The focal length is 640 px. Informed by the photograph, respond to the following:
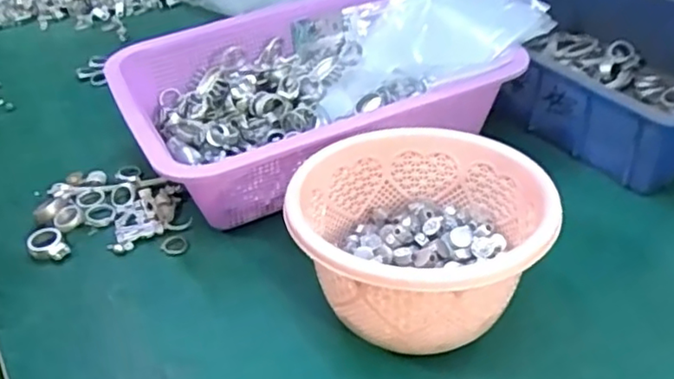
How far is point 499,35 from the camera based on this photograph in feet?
1.726

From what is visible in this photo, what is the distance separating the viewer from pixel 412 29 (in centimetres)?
58.8

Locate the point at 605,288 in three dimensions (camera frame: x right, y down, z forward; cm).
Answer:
(17.5, 6.5, 43.0)

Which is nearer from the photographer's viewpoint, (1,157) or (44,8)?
(1,157)

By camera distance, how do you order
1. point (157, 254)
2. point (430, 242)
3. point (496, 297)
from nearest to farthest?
1. point (496, 297)
2. point (430, 242)
3. point (157, 254)

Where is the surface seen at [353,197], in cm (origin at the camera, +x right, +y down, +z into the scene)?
(1.1, 0.6, 43.7)

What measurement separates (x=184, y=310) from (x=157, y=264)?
0.053m

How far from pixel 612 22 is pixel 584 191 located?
21.2 centimetres

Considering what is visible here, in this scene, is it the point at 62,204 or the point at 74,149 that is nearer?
the point at 62,204

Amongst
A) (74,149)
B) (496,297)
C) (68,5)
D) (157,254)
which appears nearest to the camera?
(496,297)

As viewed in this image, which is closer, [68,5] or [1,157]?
[1,157]

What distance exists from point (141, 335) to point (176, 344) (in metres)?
0.026

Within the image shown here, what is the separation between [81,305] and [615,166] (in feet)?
1.341

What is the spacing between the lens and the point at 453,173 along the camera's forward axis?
434mm

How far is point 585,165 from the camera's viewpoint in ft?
1.750

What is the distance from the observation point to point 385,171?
43.8cm

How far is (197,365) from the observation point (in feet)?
1.262

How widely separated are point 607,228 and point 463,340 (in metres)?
0.180

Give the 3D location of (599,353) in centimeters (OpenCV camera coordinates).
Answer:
(15.5, 9.8, 38.9)

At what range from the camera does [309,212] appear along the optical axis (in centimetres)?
40.4

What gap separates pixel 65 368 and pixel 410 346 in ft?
0.705

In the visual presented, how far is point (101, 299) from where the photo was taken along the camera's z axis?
429 millimetres

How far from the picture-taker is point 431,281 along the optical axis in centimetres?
31.0
